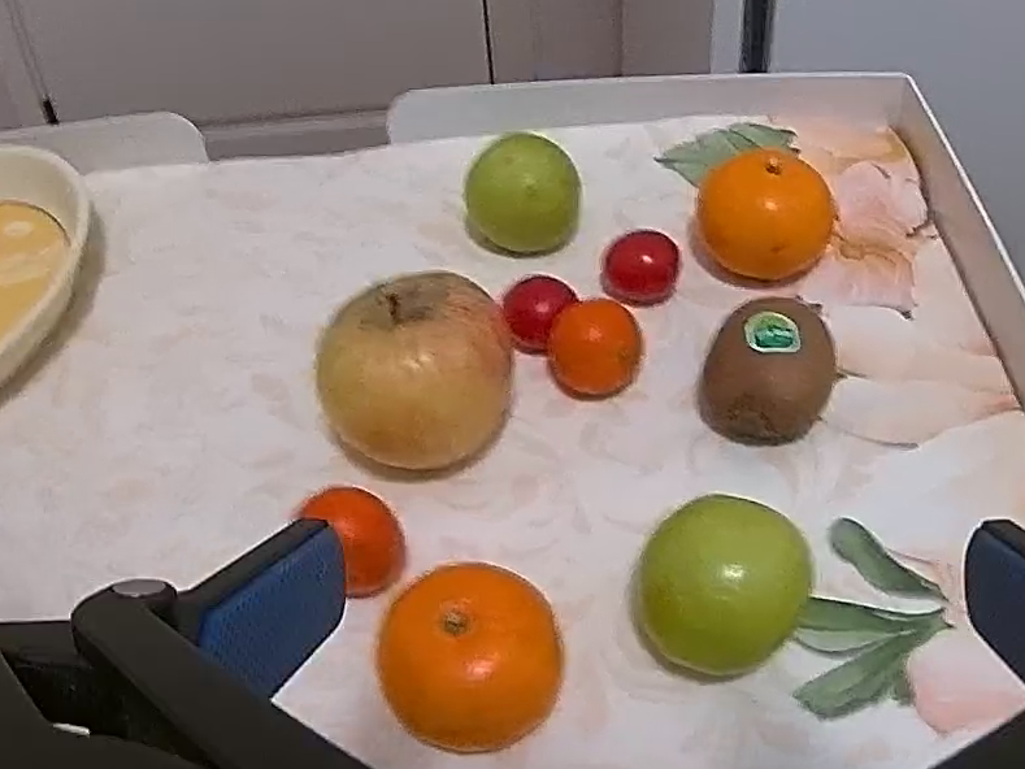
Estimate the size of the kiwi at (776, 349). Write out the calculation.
Real size ≈ 5.8 cm
Edges: (745, 442), (793, 299)
Size in the image = √((793 - 745)² + (442 - 299)²) = 151 px
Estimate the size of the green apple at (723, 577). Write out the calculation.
Real size ≈ 5.5 cm
Edges: (679, 665), (760, 504)
Size in the image = √((760 - 679)² + (665 - 504)²) = 180 px
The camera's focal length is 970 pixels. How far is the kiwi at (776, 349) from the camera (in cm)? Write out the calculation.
Distance = focal length · real size / size in the image = 970 · 5.8 / 151 = 37.3 cm
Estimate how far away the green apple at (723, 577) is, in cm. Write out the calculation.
Distance = focal length · real size / size in the image = 970 · 5.5 / 180 = 29.6 cm
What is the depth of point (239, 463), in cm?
35.2
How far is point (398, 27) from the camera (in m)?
1.37
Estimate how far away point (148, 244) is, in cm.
44.2
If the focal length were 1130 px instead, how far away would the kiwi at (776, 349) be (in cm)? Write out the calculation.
Distance = focal length · real size / size in the image = 1130 · 5.8 / 151 = 43.4 cm
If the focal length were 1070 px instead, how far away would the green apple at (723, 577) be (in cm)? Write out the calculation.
Distance = focal length · real size / size in the image = 1070 · 5.5 / 180 = 32.7 cm
